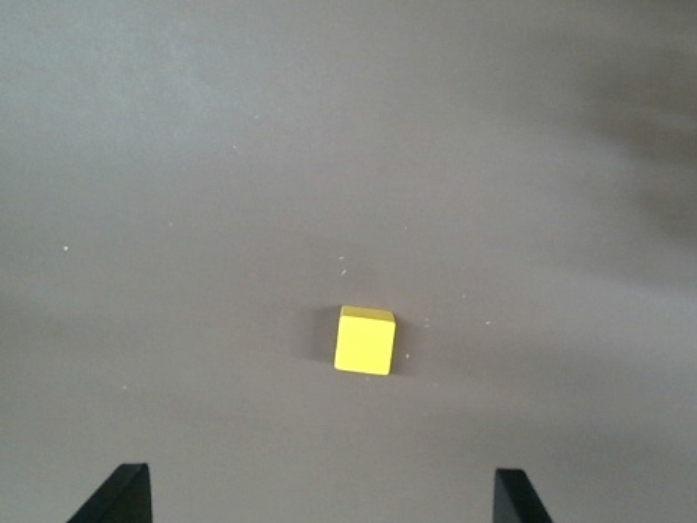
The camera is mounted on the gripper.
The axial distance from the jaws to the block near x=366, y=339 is 35.9 cm.
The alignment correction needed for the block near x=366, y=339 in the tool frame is 1.4 cm to the right and 4.4 cm down.
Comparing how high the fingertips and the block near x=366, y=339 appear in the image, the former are lower.
